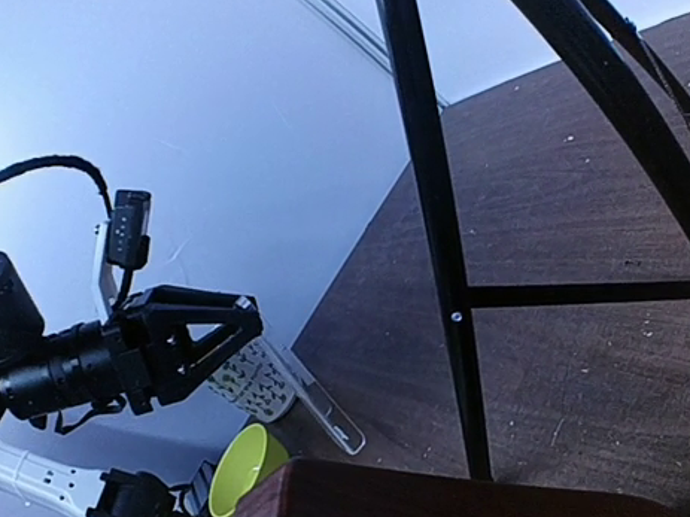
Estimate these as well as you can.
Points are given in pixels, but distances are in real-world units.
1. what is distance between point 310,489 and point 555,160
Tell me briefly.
Somewhere around 0.449 metres.
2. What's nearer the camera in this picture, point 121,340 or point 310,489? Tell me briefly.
Point 310,489 is the nearer one.
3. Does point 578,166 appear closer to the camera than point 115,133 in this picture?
yes
